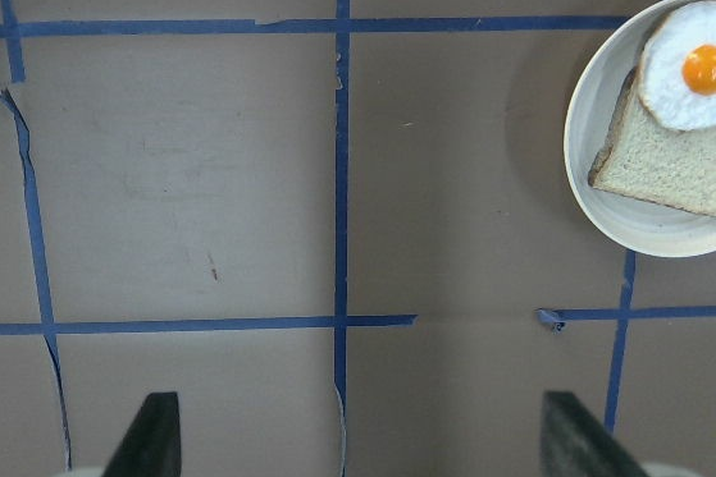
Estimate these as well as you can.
Would moving the gripper 30 in in its pointing direction leave it still before the bread near column 652, row 163? (Y/N)
Answer:
N
How much should the end effector move right or left, up or down, and forward or back to get to the fried egg near column 678, row 64, in inches?
Answer:
right: 9.8 in, then up: 4.7 in, then forward: 11.0 in
For the gripper to line up with the bread near column 652, row 163, what vertical move in the tool frame is needed, in inches?
Answer:
up: 1.9 in
How far sideways must you move the gripper to be aligned with the bread near column 652, row 163, in inches?
Answer:
right: 9.6 in
How much reach is still needed along the approach axis to get level with the plate near column 652, row 229, in inches?
Answer:
approx. 12.4 in
Is the plate near column 652, row 229 leftward or rightward of the gripper?
Answer:
right
